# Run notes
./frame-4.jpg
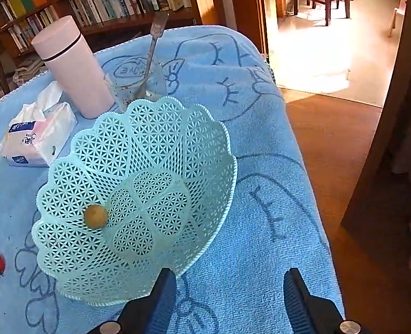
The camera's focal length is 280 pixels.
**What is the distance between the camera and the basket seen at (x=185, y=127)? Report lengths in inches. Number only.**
11.3

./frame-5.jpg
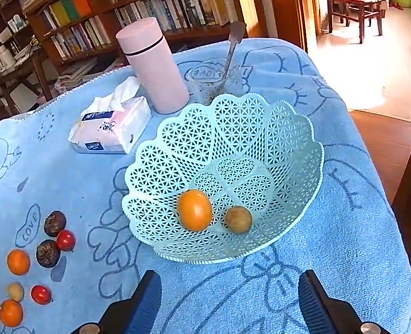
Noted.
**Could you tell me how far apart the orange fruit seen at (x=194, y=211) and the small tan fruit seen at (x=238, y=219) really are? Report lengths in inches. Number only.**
1.8

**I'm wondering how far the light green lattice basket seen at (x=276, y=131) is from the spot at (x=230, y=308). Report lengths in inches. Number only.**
8.0

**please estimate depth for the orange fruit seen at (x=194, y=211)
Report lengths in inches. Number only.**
11.1

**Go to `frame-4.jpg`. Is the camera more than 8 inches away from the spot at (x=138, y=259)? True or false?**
true

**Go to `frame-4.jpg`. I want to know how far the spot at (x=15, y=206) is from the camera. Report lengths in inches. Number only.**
13.3

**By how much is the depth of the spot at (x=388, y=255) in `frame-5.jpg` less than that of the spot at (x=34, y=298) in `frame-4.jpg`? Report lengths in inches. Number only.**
2.2

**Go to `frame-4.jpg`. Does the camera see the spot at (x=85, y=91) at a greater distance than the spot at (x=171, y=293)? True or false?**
true

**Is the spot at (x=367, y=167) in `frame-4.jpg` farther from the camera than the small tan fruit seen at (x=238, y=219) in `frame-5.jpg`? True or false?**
true

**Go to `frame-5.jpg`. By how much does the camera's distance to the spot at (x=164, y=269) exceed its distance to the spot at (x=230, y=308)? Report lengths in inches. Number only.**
1.9

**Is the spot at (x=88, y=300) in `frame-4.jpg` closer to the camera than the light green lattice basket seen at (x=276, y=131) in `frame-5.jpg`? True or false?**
true

